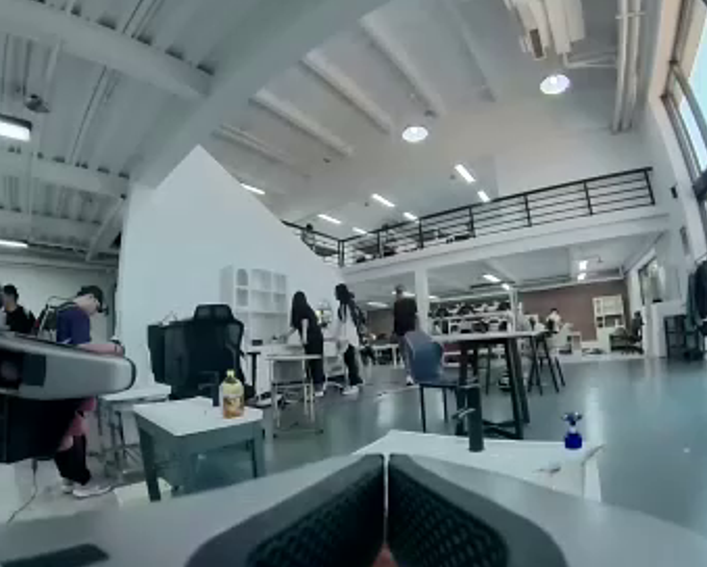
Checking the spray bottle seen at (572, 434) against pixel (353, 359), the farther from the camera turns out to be pixel (353, 359).
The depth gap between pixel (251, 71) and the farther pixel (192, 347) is 0.9 metres.
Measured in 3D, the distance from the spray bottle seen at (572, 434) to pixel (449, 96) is 7.6 metres.
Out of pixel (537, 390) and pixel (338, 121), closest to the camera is pixel (537, 390).
